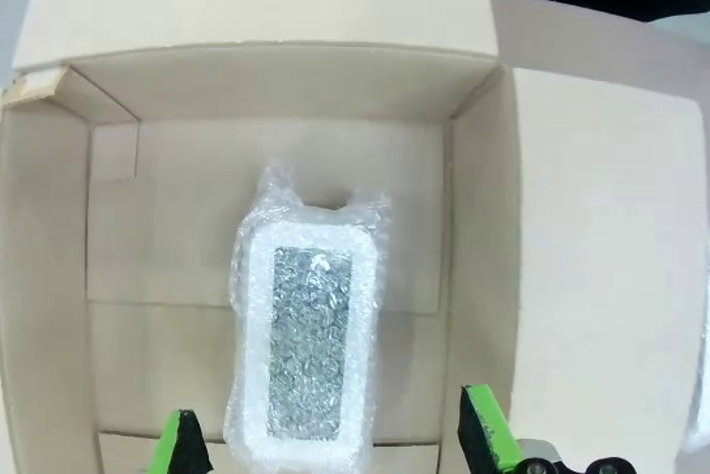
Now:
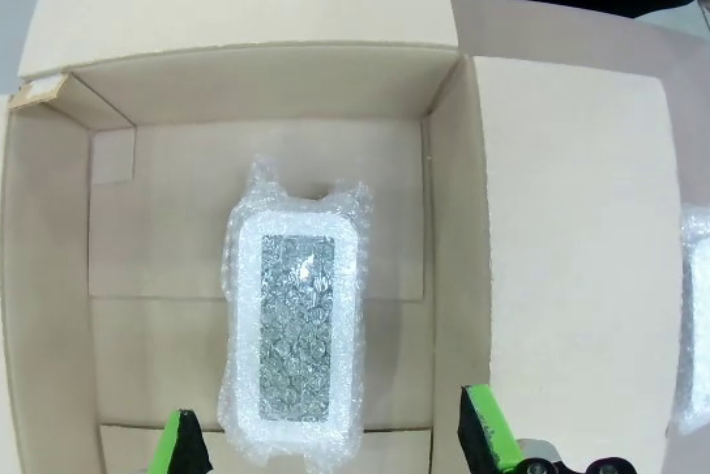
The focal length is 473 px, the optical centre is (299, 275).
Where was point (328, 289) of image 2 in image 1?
[344, 306]
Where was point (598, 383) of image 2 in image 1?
[617, 414]
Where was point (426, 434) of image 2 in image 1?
[434, 449]
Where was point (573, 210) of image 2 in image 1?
[606, 239]
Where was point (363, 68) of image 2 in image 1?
[392, 72]
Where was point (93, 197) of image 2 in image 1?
[92, 195]
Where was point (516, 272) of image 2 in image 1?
[545, 302]
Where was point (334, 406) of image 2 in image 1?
[345, 426]
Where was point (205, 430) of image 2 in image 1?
[207, 437]
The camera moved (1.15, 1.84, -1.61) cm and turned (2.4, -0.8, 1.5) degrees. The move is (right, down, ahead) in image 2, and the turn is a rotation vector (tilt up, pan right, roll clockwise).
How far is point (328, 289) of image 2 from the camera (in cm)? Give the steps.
In image 1: (344, 306)
Lens distortion: small
With the camera's turn undone = (344, 306) rotated by (-2.4, 0.8, -1.5) degrees = (352, 325)
Shift in y = 325 − 289 = 36 px
Pixels from centre = 325 − 275 = 50 px
Depth = (focal length × move down − pixels from centre × move ahead) ÷ shift = (473 × 1.84 − 50 × (-1.61)) ÷ 36 = (870.32 − (-80.5)) ÷ 36 = 950.82 ÷ 36 = 26.4 cm
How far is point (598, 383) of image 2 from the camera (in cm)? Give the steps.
In image 1: (617, 414)
Lens distortion: too large to triangulate
Depth by eye ≈ 20.2 cm
